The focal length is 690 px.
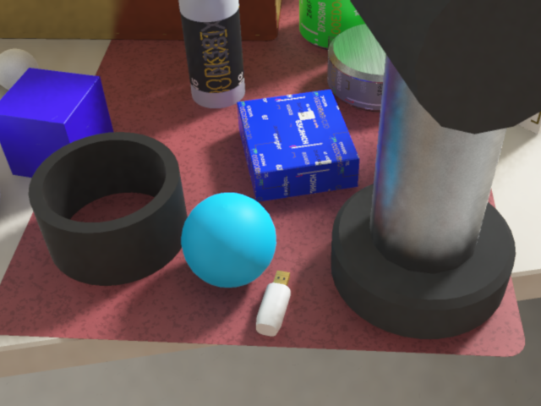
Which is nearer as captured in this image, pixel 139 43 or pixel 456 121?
pixel 456 121

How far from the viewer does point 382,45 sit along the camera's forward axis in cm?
30.3

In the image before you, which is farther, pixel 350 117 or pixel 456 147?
pixel 350 117

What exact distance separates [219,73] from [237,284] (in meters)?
0.199

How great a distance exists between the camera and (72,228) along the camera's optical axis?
0.398m

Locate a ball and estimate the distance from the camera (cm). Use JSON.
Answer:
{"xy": [228, 240], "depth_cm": 38.6}

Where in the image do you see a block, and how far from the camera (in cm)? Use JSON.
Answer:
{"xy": [47, 116], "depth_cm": 46.3}

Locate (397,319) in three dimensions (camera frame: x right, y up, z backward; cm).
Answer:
(7.1, -6.4, -38.1)

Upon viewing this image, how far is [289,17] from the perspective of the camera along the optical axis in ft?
2.155

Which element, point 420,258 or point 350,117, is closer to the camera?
point 420,258

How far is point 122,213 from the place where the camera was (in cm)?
47.4

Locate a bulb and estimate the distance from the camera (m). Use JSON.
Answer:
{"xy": [2, 67], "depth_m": 0.559}

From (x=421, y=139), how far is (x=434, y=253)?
0.252 ft

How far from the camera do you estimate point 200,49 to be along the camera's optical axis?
0.520m

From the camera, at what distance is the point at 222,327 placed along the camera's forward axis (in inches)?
15.88

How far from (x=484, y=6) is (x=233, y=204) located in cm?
19.0

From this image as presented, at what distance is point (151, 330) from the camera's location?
404mm

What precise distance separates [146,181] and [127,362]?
3.205 feet

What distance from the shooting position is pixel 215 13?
0.499m

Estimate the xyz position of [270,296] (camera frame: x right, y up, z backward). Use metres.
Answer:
(0.000, -0.055, -0.402)
